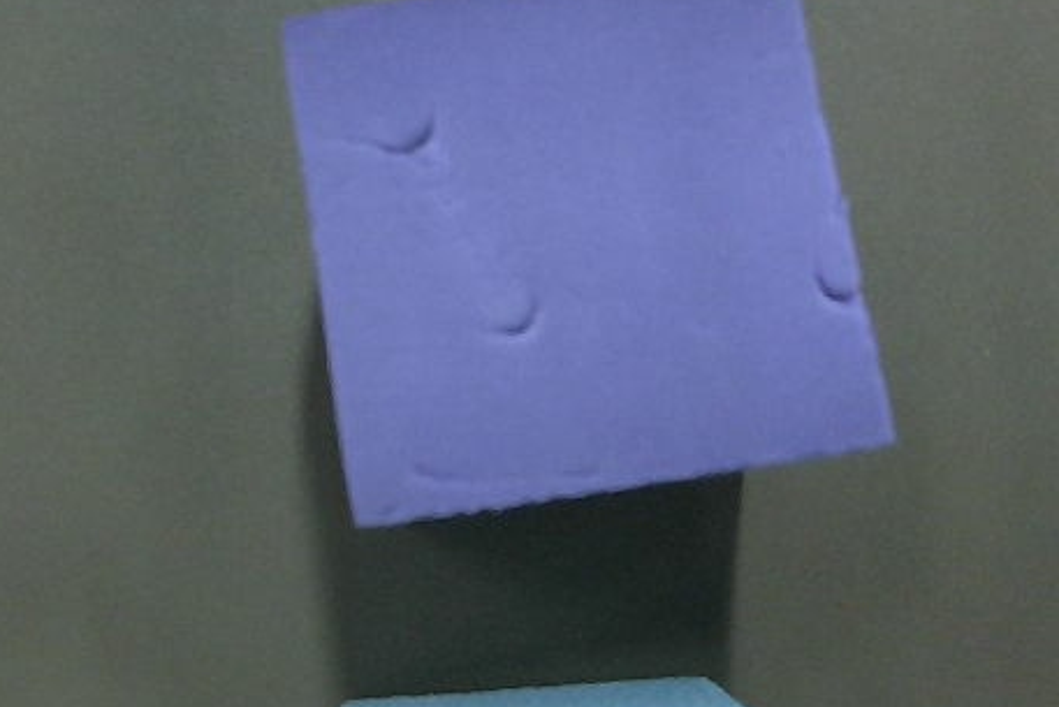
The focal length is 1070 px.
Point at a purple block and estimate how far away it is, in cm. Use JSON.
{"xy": [585, 251], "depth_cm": 12.2}
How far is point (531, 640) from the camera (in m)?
0.176
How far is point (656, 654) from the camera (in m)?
0.175
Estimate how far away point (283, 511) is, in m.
0.178
